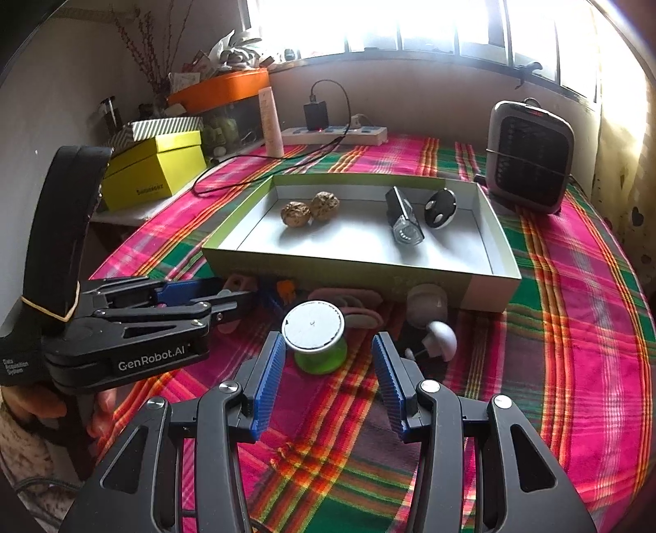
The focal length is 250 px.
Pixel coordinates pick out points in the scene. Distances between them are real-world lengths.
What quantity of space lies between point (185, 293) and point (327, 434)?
14.1 centimetres

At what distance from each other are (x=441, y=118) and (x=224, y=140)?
54.6 centimetres

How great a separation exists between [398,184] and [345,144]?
0.894 ft

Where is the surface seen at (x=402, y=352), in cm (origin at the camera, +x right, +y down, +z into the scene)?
(4.7, 4.8, 14.6)

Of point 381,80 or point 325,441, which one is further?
point 381,80

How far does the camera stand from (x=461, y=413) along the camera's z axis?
6.1 centimetres

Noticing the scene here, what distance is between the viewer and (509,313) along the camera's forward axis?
0.491 ft

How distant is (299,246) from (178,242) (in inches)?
6.63

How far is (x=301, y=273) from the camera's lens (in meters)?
0.174

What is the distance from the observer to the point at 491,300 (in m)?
0.144

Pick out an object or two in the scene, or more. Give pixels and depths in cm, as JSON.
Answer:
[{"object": "green spool", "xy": [317, 335], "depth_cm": 12.8}]

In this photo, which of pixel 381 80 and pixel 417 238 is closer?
pixel 417 238

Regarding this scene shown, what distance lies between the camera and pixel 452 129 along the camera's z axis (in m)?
0.479

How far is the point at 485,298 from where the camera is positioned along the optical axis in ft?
0.473

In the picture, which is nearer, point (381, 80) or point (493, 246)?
point (493, 246)

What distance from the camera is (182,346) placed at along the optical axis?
0.097 meters

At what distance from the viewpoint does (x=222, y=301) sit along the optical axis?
0.491 feet

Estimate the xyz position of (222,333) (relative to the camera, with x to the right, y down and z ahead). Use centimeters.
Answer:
(-7.6, 4.3, 17.3)
